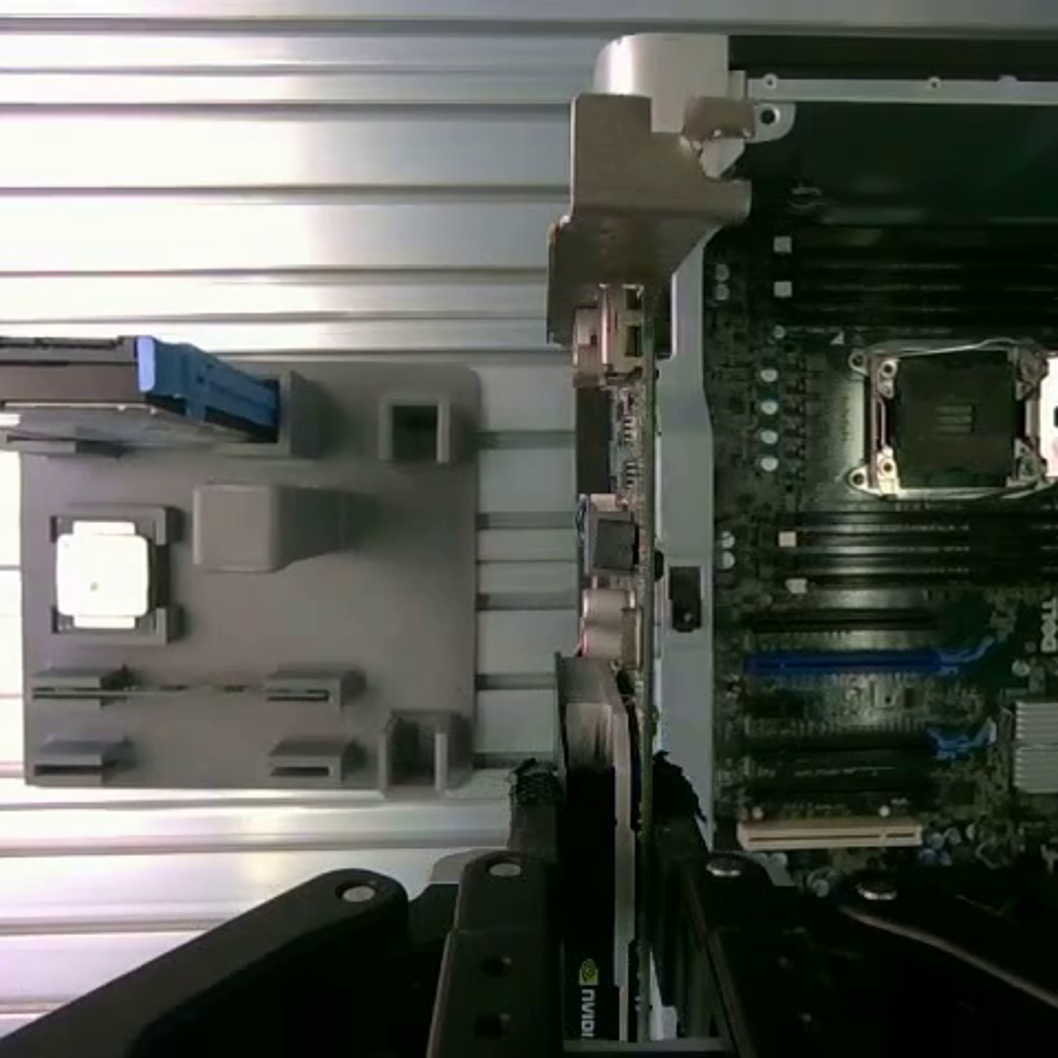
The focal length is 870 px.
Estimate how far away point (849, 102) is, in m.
0.260
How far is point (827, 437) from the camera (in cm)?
41.1
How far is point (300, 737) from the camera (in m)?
0.422
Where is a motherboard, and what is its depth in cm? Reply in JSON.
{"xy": [973, 424], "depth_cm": 41.2}
